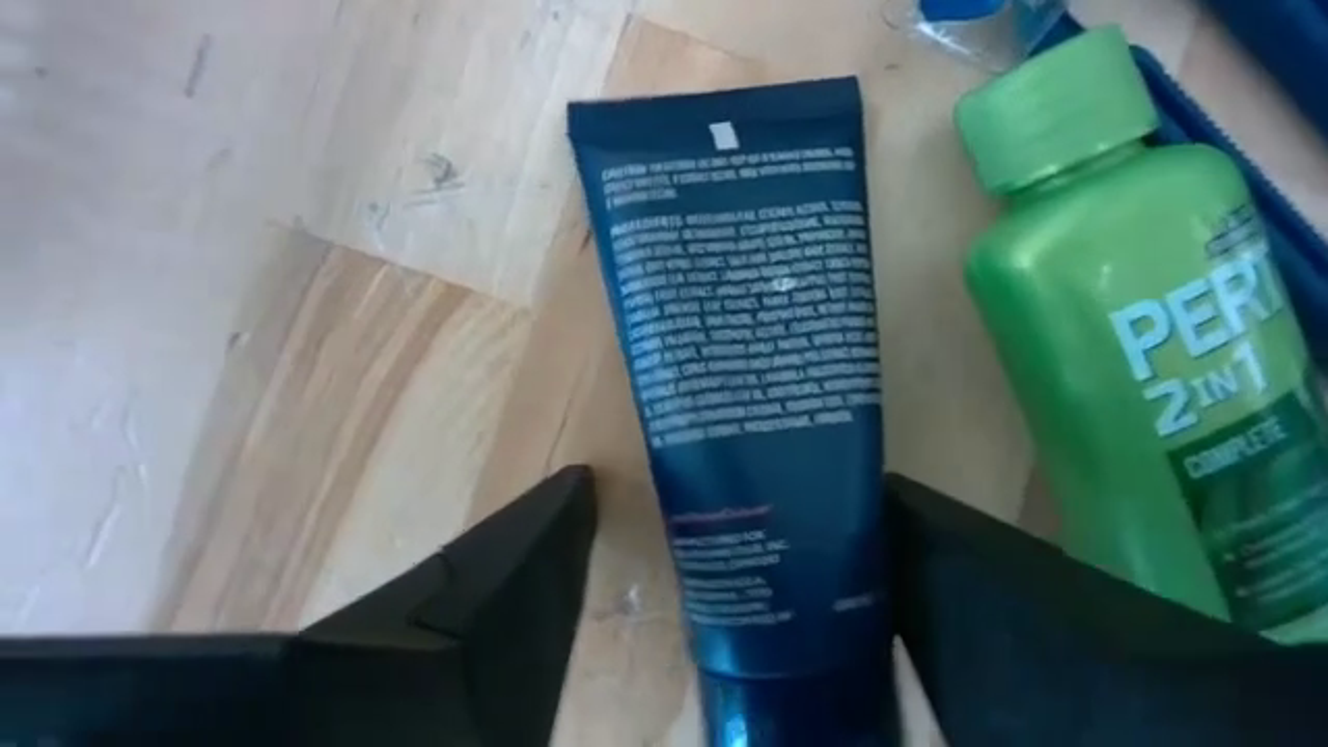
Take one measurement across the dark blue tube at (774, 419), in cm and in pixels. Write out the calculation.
True size ≈ 3.4 cm
Endpoints: (646, 432), (881, 409)
Size in pixels = √((881 − 646)² + (432 − 409)²) = 236 px
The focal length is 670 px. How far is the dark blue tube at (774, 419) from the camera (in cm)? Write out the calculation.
Distance from the camera = focal length × true size ÷ size in pixels = 670 × 3.4 ÷ 236 = 9.7 cm
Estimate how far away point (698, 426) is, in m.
0.093
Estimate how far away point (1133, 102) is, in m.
0.093
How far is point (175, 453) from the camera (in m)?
0.113
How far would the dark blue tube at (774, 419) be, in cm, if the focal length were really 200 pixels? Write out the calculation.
Distance from the camera = focal length × true size ÷ size in pixels = 200 × 3.4 ÷ 236 = 2.9 cm
